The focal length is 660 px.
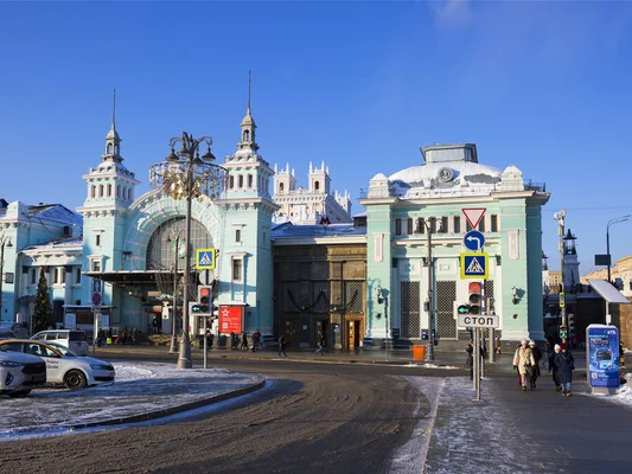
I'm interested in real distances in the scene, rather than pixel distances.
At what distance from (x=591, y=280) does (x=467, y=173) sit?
83.9ft

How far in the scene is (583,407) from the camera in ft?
50.8

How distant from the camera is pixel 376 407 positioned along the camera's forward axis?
1528 centimetres

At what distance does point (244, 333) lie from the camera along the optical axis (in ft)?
156

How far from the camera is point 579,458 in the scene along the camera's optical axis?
9.05 metres

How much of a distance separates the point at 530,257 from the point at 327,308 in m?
15.1

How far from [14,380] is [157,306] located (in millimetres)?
39929

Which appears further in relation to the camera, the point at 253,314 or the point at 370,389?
the point at 253,314

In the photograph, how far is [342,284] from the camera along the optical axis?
49390 mm

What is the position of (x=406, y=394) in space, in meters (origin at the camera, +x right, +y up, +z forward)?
(2.54, -4.44, 18.58)

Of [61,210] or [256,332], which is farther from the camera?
[61,210]

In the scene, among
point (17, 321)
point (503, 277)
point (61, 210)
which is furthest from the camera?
point (61, 210)

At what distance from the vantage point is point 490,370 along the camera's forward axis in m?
29.8

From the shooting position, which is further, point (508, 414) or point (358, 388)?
point (358, 388)

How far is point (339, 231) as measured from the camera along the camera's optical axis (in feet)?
173

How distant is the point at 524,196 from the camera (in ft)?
142

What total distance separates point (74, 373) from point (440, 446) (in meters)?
11.8

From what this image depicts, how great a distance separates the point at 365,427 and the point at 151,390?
685 centimetres

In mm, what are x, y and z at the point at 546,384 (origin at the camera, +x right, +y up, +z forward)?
(7820, -5020, 22466)

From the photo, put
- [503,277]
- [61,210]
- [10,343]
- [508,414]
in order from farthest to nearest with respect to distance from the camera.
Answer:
[61,210] > [503,277] > [10,343] > [508,414]

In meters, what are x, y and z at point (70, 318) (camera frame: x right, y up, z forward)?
(-18.94, -6.27, 50.27)

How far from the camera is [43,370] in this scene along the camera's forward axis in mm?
15411

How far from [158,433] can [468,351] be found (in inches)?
652
